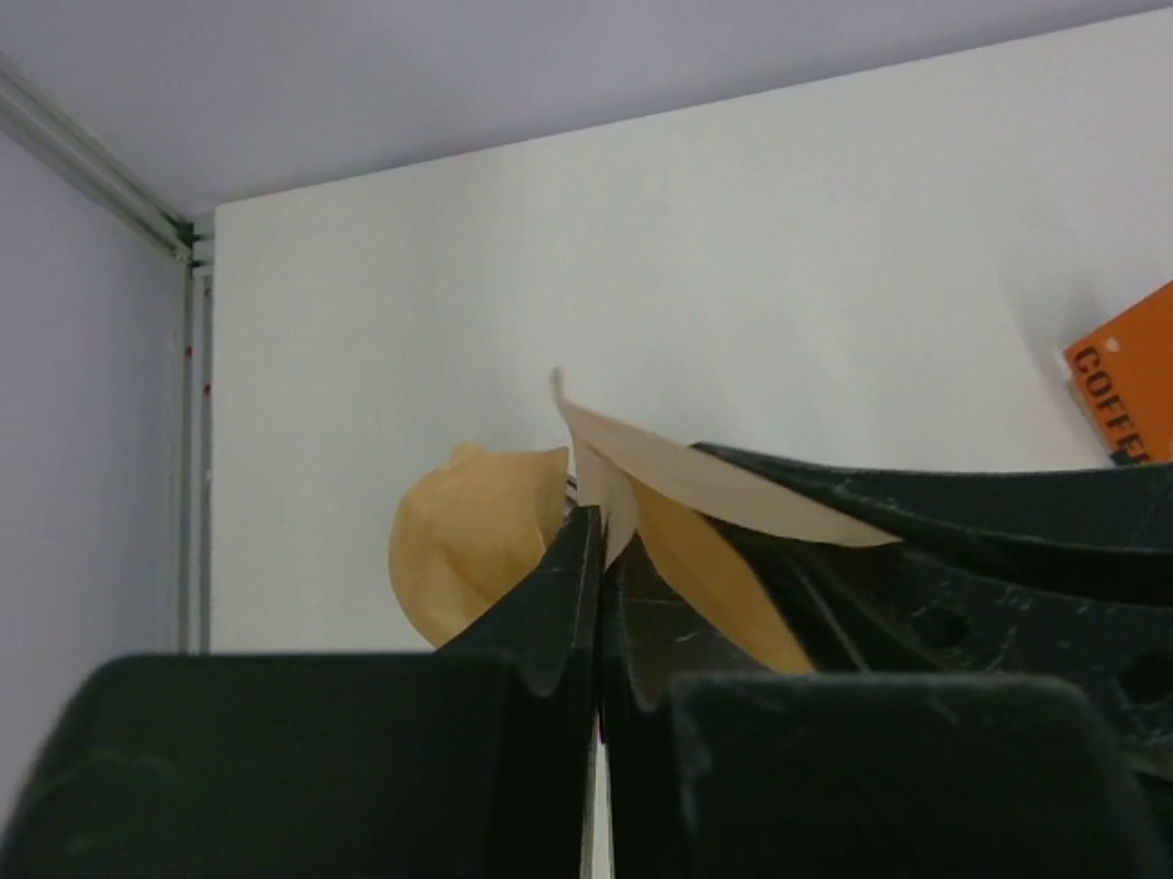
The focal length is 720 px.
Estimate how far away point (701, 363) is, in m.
0.595
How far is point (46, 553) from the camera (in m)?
0.522
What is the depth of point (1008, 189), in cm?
61.1
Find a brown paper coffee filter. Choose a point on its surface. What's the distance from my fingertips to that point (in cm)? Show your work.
Where the fingertips would meet: at (600, 533), depth ~ 14.9 cm
Brown paper coffee filter: at (479, 522), depth ~ 35.0 cm
Forward = object depth - fingertip depth = 35.0 - 14.9 = 20.1 cm
Right of the fingertips ~ -5.8 cm
Down from the fingertips ~ 2.1 cm
Straight-line distance = sqrt(forward**2 + right**2 + down**2) = sqrt(20.1**2 + (-5.8)**2 + 2.1**2) = 21.0 cm
